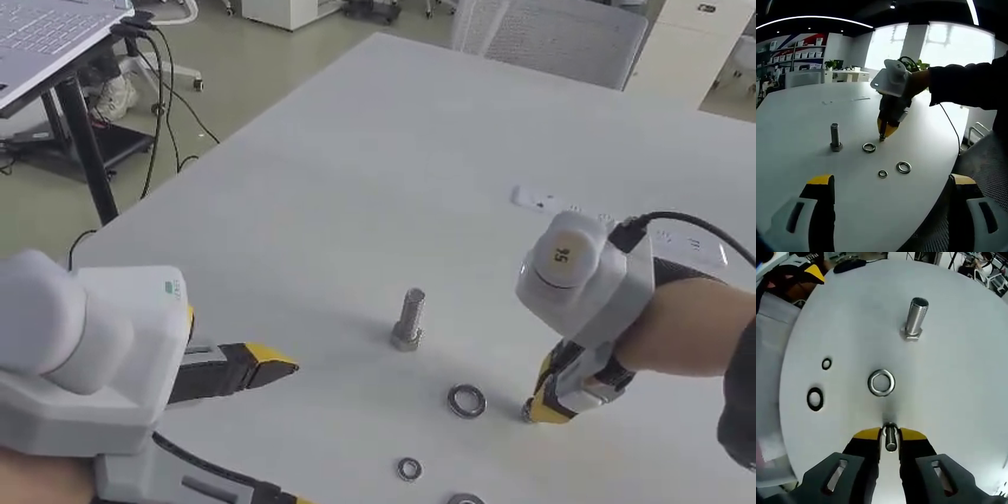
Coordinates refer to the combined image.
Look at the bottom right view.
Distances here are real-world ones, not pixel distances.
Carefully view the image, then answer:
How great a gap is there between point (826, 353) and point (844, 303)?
0.114 meters

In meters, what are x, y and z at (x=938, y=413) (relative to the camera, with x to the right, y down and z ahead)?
(0.077, 0.048, 0.131)

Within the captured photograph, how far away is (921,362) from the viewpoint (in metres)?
0.146

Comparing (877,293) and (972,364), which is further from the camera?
(877,293)

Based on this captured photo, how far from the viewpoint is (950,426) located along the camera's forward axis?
12.6cm

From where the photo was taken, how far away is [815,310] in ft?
0.605

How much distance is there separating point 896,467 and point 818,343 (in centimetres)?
23.3

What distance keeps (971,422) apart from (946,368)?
9.7 centimetres

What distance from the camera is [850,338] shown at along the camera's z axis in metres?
0.160

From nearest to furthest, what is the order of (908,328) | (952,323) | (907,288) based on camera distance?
(908,328), (952,323), (907,288)

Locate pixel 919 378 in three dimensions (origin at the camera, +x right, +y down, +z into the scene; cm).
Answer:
(4.9, 0.1, 14.2)

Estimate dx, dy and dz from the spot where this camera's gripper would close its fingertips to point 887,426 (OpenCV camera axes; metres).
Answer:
(-0.001, -0.004, 0.005)

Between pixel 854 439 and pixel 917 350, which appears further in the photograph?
pixel 917 350

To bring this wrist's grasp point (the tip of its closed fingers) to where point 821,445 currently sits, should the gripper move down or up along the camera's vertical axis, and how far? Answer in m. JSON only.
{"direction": "down", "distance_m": 0.039}

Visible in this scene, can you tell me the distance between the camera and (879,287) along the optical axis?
0.185 metres

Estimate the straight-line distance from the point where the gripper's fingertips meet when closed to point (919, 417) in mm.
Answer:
44

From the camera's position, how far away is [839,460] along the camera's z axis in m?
0.052

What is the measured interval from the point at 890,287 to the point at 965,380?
0.775 feet

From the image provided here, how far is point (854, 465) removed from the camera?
0.050m

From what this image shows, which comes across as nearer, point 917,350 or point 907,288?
point 917,350

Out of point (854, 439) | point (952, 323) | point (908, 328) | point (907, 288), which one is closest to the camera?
point (854, 439)

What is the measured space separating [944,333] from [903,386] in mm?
114

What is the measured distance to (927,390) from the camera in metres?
0.138

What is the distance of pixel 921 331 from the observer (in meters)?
0.144

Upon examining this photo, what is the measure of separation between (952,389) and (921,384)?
0.050m

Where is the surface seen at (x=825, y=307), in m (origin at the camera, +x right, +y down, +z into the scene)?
(-0.124, -0.152, 0.183)

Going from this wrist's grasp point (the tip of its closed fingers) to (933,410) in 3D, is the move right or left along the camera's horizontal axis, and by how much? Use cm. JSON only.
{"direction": "right", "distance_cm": 6.2}
